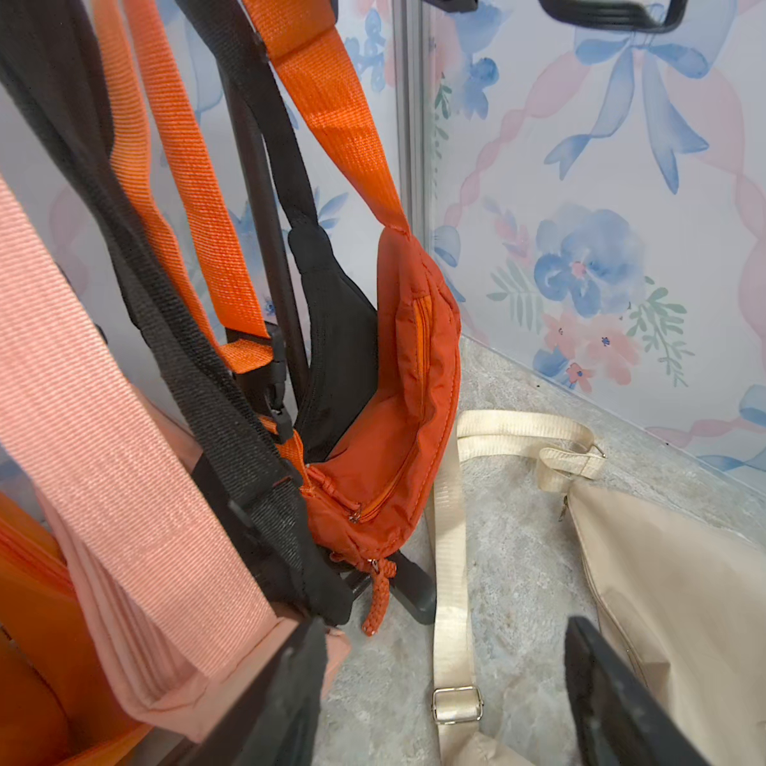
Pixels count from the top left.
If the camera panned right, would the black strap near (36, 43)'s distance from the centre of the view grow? yes
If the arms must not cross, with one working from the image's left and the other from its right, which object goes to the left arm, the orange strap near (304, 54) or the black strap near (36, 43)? the black strap
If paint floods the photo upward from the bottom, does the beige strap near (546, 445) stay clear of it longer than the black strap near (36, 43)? no
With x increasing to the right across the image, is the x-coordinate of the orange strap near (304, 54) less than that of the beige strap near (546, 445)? yes
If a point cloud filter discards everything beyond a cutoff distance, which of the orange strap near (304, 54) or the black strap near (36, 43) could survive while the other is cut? the black strap
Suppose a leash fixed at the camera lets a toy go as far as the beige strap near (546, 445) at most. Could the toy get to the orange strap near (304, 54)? yes
